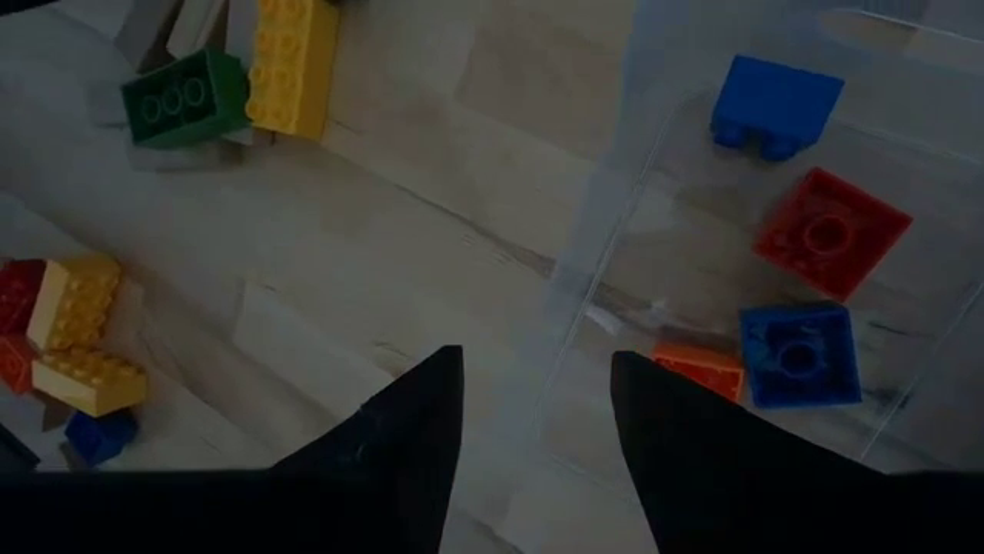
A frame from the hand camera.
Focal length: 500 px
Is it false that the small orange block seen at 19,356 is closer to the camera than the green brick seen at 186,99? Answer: yes
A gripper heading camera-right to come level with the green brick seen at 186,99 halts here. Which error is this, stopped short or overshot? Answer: overshot
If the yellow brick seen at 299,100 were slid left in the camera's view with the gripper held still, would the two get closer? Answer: no
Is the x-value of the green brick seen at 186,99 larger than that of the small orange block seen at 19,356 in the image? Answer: yes
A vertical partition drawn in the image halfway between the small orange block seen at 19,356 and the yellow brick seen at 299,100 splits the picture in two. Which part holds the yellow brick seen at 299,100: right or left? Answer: right
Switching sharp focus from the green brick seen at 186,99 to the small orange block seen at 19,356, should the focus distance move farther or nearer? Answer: farther
